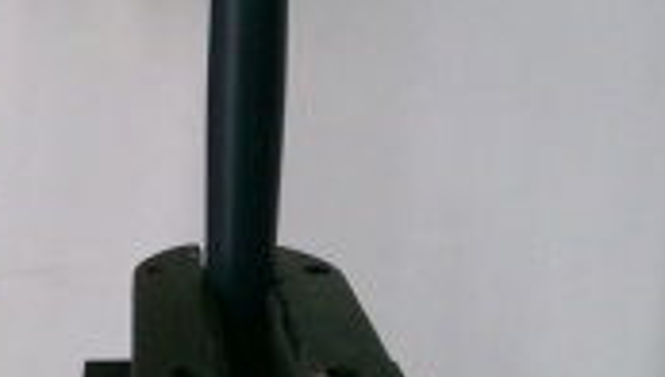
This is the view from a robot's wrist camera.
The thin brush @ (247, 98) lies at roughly 8.9 cm from the camera.
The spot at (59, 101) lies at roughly 32.9 cm from the camera.
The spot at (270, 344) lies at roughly 8.8 cm from the camera.
